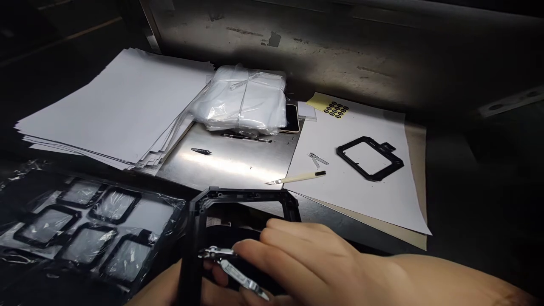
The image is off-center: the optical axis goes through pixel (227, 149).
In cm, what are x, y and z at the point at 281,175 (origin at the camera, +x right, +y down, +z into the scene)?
(13.8, 8.7, 34.5)

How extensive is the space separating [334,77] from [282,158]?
0.394 meters

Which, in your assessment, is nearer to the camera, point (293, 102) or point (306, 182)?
point (306, 182)

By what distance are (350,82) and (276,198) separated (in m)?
0.556

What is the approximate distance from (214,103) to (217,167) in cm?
22.7

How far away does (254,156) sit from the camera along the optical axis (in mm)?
370

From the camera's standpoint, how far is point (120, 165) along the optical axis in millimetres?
308

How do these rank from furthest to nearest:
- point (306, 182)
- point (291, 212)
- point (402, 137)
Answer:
1. point (402, 137)
2. point (306, 182)
3. point (291, 212)

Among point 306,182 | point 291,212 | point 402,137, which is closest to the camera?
point 291,212

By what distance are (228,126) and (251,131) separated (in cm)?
6.8

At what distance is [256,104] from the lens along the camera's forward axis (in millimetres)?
354

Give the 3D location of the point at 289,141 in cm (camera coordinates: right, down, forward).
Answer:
(18.2, -3.2, 39.6)

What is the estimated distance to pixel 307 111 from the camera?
0.456 meters

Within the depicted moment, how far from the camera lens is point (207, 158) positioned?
362 mm

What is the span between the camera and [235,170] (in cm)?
34.6

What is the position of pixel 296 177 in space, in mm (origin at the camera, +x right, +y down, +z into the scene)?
(177, 93, 343)

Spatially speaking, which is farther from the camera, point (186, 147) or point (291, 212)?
point (186, 147)

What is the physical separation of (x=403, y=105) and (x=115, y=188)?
1.124m

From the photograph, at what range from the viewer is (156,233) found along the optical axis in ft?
1.565

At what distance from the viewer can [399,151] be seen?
39.4 centimetres

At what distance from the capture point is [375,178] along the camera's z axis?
1.129ft

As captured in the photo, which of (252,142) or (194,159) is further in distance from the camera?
(252,142)

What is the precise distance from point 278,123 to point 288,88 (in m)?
0.249
